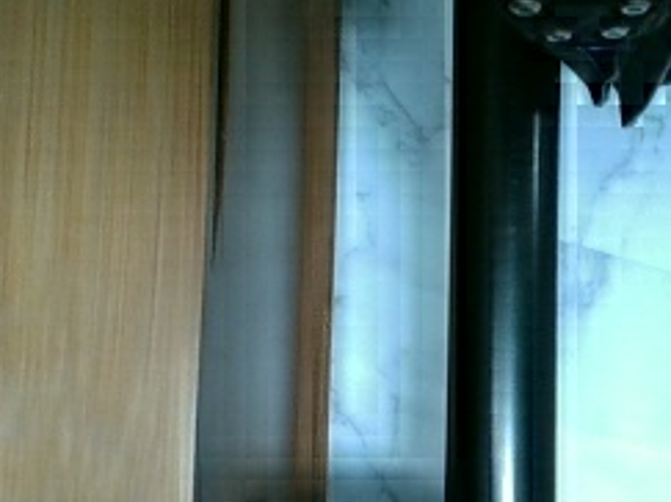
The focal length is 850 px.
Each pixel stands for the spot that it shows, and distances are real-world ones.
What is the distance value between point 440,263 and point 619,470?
0.073m

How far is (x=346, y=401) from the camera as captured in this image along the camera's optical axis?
229 millimetres

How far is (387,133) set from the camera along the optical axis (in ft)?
0.762

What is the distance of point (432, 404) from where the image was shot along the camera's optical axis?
22.6 centimetres

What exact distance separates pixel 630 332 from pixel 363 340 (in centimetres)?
7.2

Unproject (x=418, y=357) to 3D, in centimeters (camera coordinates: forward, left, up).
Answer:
(22.8, -2.2, -2.9)

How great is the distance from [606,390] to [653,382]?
0.042 ft

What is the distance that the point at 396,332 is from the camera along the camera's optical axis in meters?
0.228

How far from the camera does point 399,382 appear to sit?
8.96 inches

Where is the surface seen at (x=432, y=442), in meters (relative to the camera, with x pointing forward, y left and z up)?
(0.226, -0.026, -0.051)

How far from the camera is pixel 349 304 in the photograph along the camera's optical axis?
0.755ft

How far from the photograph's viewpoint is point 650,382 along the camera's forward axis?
22.0 centimetres

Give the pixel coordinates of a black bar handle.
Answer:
[503,343]

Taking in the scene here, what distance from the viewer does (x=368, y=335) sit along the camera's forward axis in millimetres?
229

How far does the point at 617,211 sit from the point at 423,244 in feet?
0.176
